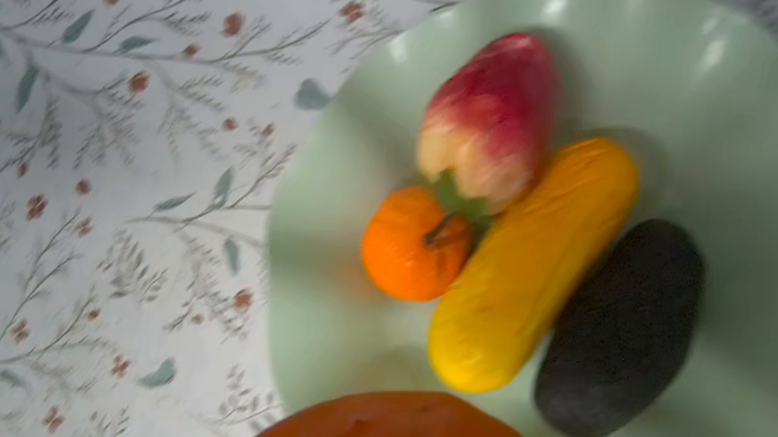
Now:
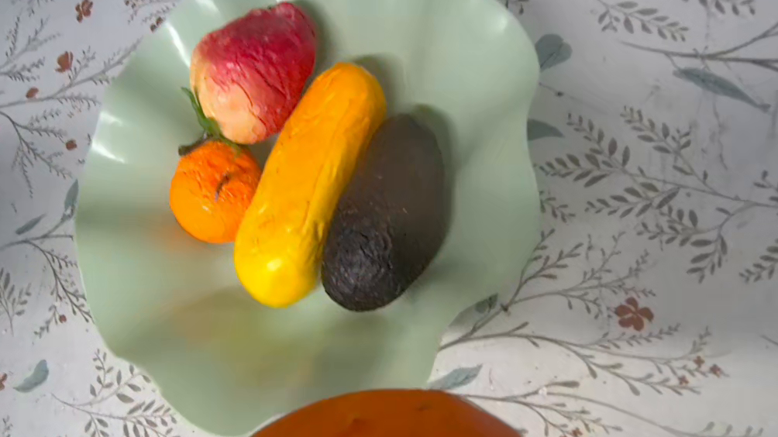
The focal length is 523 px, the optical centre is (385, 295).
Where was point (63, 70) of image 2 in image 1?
[231, 34]
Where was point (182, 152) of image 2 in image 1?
[389, 195]
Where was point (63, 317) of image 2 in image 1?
[199, 318]
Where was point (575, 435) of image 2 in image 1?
out of view
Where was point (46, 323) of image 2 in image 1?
[178, 319]
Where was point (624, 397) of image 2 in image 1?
out of view
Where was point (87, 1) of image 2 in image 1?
out of view
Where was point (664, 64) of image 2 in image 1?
out of view
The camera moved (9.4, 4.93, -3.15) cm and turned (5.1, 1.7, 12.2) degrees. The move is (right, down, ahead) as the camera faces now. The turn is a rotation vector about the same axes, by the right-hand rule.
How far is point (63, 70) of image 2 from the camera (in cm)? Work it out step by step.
Match in image 1: (231, 34)
Lens distortion: small, but non-square pixels can throw off triangulation
Depth by eye ≈ 37.4 cm
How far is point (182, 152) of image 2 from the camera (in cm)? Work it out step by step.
Match in image 1: (389, 195)
Lens distortion: small, but non-square pixels can throw off triangulation
Depth by eye ≈ 28.2 cm
